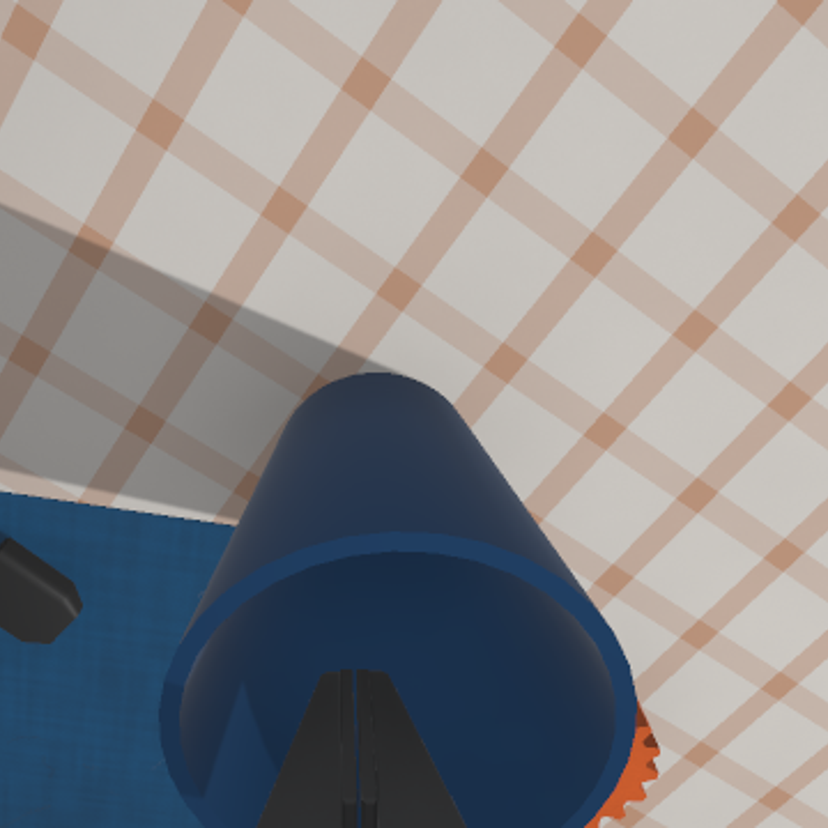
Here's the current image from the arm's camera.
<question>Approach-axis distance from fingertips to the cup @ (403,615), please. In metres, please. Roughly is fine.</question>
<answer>0.04 metres</answer>
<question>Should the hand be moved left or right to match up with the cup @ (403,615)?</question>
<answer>Right</answer>
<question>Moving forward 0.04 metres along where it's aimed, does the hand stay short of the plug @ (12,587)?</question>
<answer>Yes</answer>
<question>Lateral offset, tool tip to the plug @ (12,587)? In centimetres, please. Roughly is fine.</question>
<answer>9 centimetres left</answer>
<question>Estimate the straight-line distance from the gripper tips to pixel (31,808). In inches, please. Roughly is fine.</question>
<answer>6 inches</answer>
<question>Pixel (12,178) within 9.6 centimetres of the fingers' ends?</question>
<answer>No</answer>
